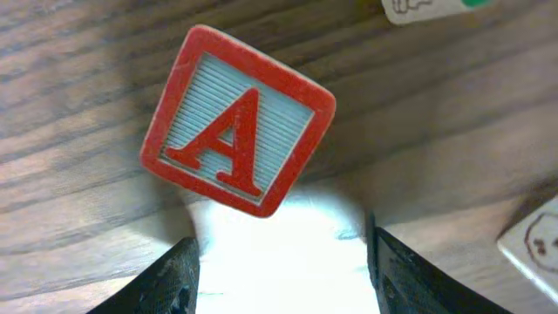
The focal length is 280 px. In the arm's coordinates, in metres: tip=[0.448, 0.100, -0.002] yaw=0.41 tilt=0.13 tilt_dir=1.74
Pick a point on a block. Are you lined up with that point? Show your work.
Block: at (527, 244)
Where the gripper would land: (275, 249)
Offset right in the picture ≈ 0.083 m
Offset up in the picture ≈ 0.006 m
Picture right, in the arm's axes = (cos(yaw), sin(yaw)) = (cos(0.41), sin(0.41)) = (0.917, 0.399)
Picture up, in the arm's axes = (-sin(yaw), cos(yaw)) = (-0.399, 0.917)
Move = offset right · picture right + offset up · picture up = 0.083 · (0.917, 0.399) + 0.006 · (-0.399, 0.917) = (0.074, 0.039) m
New position = tip + move = (0.448, 0.100) + (0.074, 0.039) = (0.522, 0.139) m
Length of the move = √(0.074² + 0.039²) = 0.084 m
Lined up (within 0.02 m)? 0.084 ≥ 0.02, so no
